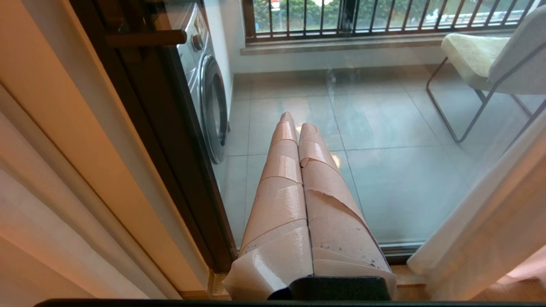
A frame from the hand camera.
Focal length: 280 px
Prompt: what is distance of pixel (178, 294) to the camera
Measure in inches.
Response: ~38.9 inches

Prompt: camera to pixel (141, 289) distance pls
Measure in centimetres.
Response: ~77.1 centimetres

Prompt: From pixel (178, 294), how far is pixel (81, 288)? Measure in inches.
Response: ~17.7 inches

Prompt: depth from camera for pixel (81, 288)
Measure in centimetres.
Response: ~59.8 centimetres

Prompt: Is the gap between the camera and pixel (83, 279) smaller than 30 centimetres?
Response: no

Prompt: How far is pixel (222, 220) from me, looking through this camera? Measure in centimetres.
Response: ~98.1 centimetres

